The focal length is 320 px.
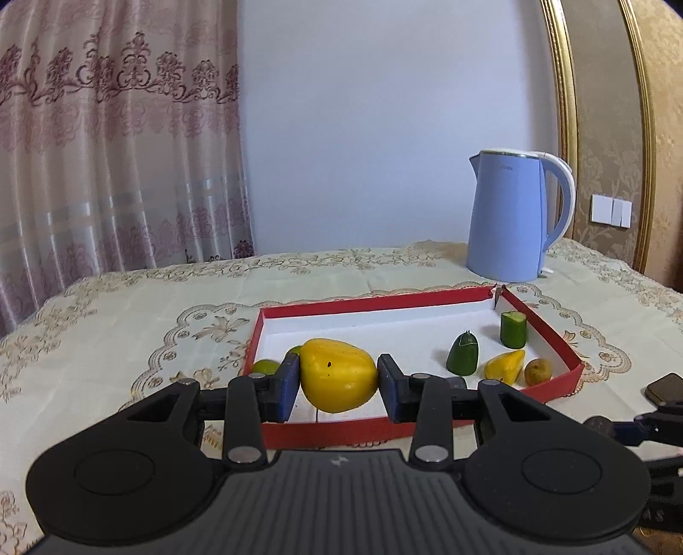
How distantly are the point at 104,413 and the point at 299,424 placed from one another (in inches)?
8.42

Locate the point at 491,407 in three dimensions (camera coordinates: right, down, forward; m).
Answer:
(0.042, 0.034, 0.077)

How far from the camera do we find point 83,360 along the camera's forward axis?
1.036ft

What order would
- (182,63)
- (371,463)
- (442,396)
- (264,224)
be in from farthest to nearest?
(264,224) → (182,63) → (442,396) → (371,463)

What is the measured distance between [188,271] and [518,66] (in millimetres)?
1194

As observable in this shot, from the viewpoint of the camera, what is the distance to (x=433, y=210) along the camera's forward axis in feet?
3.960

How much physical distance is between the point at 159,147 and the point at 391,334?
3.240 feet

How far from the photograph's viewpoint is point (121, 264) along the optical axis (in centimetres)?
87.1

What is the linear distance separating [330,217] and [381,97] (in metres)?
0.542

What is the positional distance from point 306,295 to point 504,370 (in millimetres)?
316

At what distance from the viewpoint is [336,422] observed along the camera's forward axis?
209 mm

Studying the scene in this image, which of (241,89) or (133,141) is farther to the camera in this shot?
(241,89)

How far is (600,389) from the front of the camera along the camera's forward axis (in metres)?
0.236

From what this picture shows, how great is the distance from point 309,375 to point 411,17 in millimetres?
1322

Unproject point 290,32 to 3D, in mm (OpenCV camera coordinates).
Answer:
(-206, -1060, 1030)

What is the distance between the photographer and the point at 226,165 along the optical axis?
126.3cm

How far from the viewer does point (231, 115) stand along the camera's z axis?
1193 millimetres

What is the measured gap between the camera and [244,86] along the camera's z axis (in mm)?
1160

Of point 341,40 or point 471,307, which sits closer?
point 471,307

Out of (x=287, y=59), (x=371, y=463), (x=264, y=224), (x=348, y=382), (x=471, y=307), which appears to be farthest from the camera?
(x=264, y=224)

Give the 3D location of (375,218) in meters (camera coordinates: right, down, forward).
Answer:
(0.147, -0.266, 1.279)

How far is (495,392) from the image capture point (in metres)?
0.085

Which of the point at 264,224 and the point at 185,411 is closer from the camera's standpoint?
the point at 185,411
